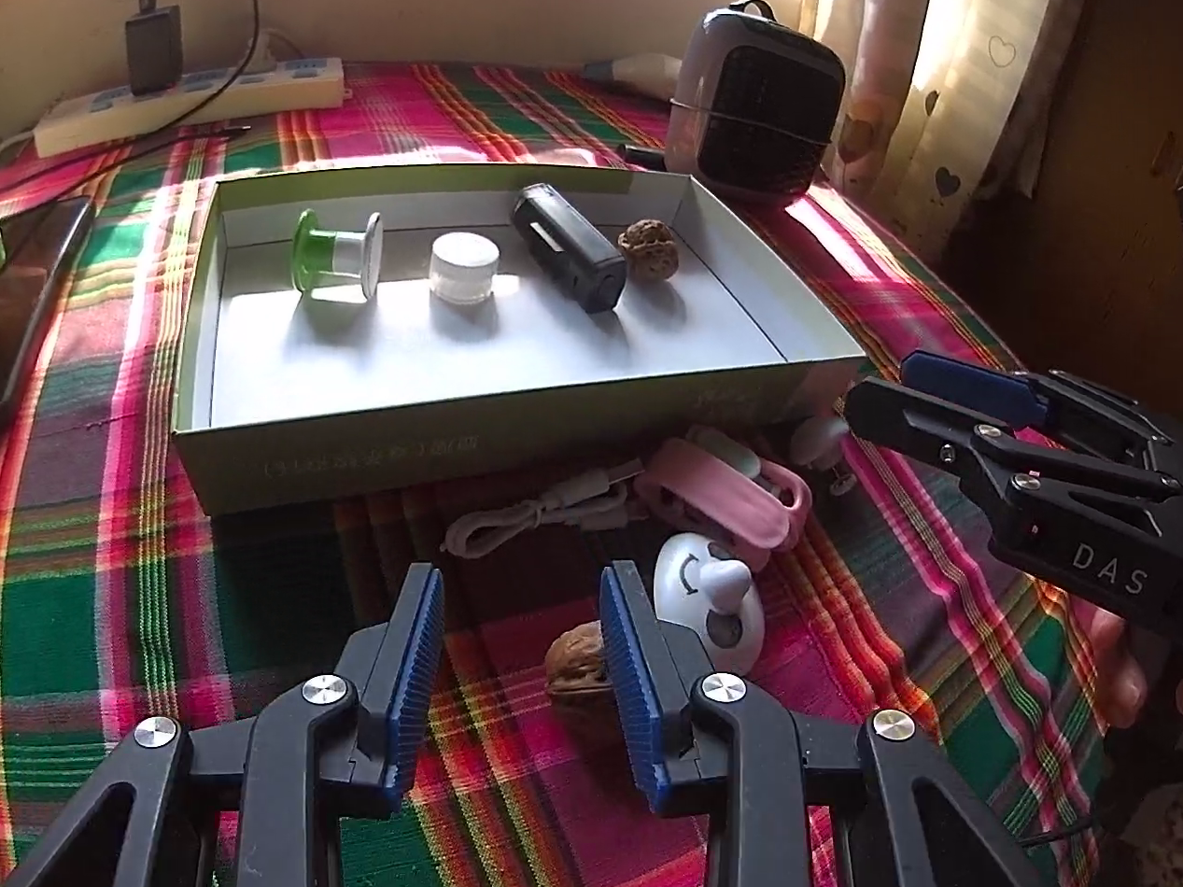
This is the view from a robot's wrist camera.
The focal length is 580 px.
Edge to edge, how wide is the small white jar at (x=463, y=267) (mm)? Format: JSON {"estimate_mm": 26}
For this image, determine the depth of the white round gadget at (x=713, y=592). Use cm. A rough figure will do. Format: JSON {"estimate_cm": 14}
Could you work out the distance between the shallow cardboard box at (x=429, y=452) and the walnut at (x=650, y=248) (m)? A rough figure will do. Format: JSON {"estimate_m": 0.15}
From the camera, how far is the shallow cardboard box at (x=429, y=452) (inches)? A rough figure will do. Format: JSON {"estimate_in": 6}
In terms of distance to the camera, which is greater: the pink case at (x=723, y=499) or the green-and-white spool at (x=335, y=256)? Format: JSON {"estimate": "green-and-white spool"}
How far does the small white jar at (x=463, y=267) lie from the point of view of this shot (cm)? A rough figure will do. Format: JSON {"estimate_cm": 21}
